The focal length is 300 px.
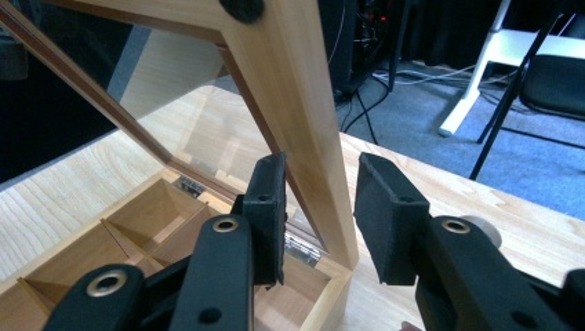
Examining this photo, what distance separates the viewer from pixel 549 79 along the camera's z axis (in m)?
0.91

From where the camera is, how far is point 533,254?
1.032 ft

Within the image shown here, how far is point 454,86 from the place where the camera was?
1.79 m

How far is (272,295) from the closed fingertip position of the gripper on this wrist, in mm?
215

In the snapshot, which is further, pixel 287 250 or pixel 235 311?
pixel 287 250

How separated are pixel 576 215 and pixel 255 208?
144.2 centimetres

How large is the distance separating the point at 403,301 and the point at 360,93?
1.63 m

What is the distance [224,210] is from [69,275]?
5.92 inches

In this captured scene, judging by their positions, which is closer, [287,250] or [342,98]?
[287,250]

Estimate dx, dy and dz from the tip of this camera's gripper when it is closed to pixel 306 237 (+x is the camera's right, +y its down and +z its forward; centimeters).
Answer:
(0.4, 5.4, 13.8)

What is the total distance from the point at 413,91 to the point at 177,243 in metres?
1.78

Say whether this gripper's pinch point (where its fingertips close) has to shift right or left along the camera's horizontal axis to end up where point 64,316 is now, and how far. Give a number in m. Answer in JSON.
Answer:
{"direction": "left", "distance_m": 0.045}

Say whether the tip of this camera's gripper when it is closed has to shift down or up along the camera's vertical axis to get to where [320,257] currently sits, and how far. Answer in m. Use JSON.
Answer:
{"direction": "down", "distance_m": 0.068}

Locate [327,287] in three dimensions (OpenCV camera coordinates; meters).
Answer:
(0.026, 0.091, 0.221)

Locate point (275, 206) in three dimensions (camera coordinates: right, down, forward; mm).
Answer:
(-4, 10, 72)

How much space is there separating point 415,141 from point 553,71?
0.57 meters

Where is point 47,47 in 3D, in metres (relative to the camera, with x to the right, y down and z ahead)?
(-0.165, -0.080, 0.201)

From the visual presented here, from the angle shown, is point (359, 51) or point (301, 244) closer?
point (301, 244)

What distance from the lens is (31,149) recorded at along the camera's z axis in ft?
2.88

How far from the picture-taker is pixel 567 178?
3.938 ft

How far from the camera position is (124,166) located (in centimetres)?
44.9

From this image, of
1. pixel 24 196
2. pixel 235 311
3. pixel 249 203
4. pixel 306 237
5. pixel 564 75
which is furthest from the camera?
pixel 564 75

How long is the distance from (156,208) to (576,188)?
150.4 centimetres

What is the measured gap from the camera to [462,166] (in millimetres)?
1276

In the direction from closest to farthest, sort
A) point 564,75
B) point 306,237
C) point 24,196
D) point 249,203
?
point 249,203, point 306,237, point 24,196, point 564,75

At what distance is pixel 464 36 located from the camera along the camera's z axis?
1.74 m

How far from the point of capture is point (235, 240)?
0.06 meters
